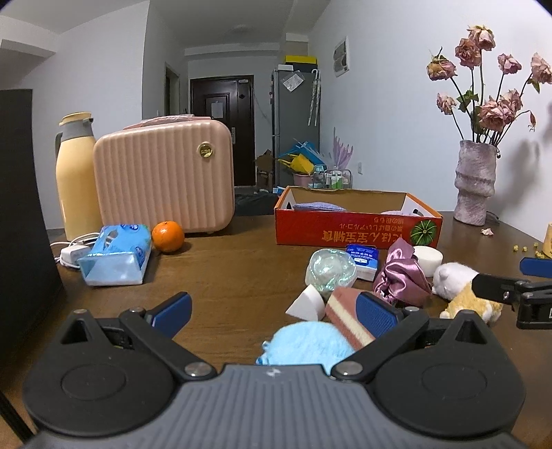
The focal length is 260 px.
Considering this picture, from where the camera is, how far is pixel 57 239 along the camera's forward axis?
0.517 m

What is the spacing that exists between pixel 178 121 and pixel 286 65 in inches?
110.97

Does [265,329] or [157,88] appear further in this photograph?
[157,88]

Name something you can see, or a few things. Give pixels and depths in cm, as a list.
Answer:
- layered pink sponge block (347,311): 22.1 cm
- glossy purple satin scrunchie (400,273): 29.5 cm
- white foam wedge (305,306): 28.1 cm
- fluffy blue ball (307,345): 20.4 cm

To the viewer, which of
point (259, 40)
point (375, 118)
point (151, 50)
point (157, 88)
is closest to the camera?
point (375, 118)

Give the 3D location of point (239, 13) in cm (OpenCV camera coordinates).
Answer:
(-46.8, -290.4, 252.9)

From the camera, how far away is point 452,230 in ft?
1.836

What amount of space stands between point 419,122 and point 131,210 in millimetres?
1338

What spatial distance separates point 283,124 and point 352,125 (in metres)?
1.117

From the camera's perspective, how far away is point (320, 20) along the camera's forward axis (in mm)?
2338

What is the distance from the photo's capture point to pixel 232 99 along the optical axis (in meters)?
4.288

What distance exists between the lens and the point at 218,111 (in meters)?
4.336

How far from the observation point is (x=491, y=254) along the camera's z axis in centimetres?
41.8

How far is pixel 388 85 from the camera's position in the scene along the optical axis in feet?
4.397

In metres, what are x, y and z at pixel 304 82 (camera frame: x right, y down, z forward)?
(0.357, -1.784, 2.746)

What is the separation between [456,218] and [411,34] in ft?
3.613

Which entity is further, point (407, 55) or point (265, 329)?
point (407, 55)

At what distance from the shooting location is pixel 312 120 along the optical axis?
115.63 inches
